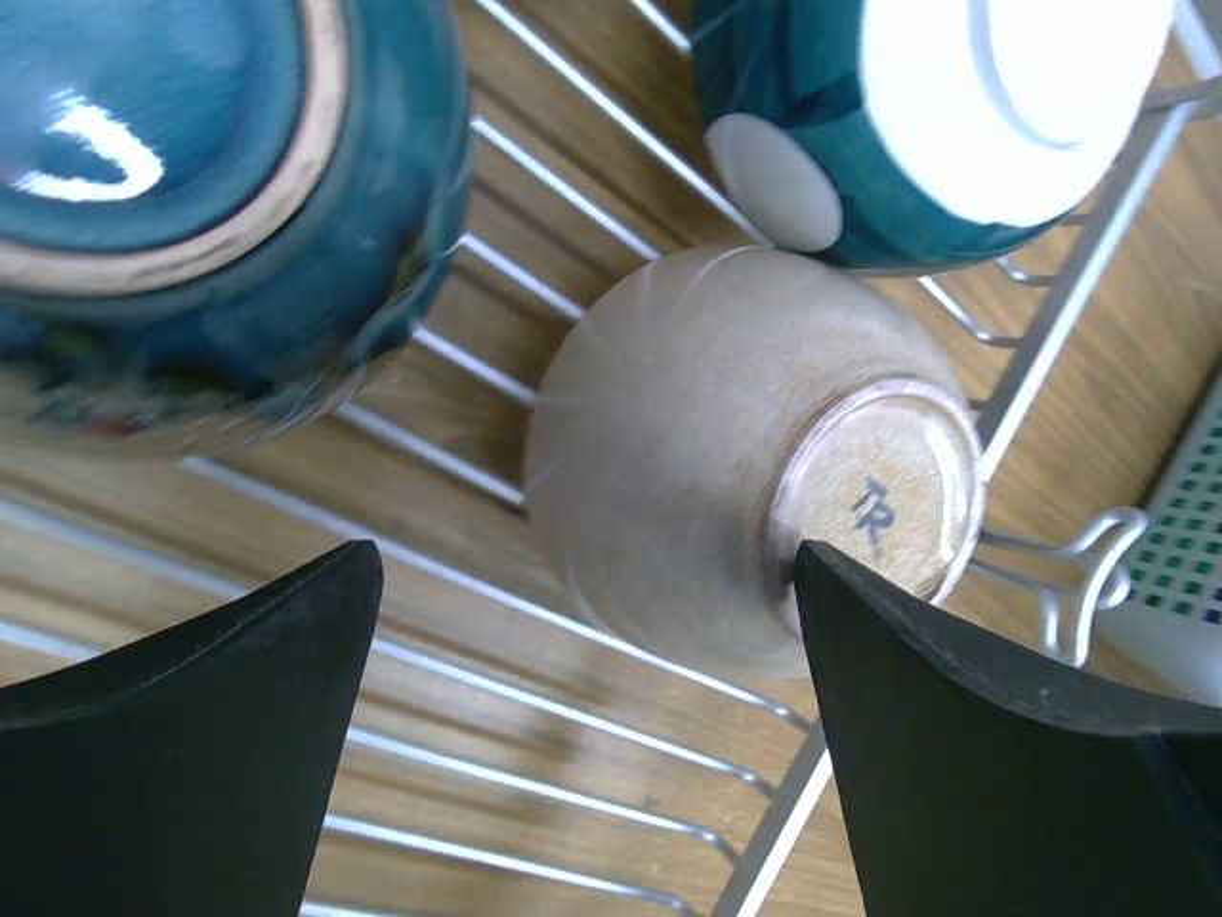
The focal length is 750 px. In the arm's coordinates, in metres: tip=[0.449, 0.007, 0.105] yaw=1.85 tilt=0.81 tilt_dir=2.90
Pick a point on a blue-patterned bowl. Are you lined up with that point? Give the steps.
Blue-patterned bowl: pixel (888, 134)
Going straight down, the gripper lands at: (460, 480)
Gap right in the image ≈ 0.066 m
Gap up in the image ≈ 0.084 m
Image right, in the arm's axes = (cos(yaw), sin(yaw)) = (cos(1.85), sin(1.85)) = (-0.276, 0.961)
Image up, in the arm's axes = (-sin(yaw), cos(yaw)) = (-0.961, -0.276)
Move = gap right · image right + gap up · image up = 0.066 · (-0.276, 0.961) + 0.084 · (-0.961, -0.276) = (-0.099, 0.040) m
Target = tip + move = (0.449, 0.007) + (-0.099, 0.040) = (0.350, 0.047) m
Distance to move = √((-0.099)² + 0.040²) = 0.107 m
Lined up (within 0.02 m)? 0.107 ≥ 0.02, so no
